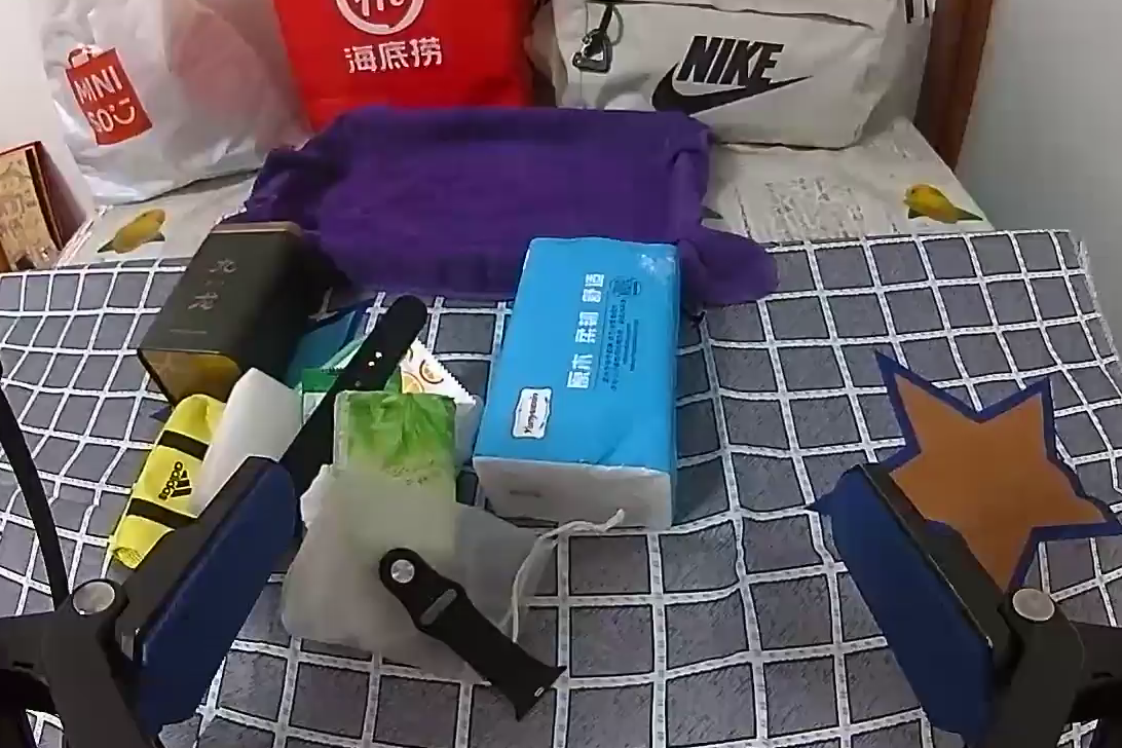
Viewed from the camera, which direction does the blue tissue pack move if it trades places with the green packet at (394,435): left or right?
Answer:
left
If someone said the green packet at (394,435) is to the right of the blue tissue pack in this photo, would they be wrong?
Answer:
yes
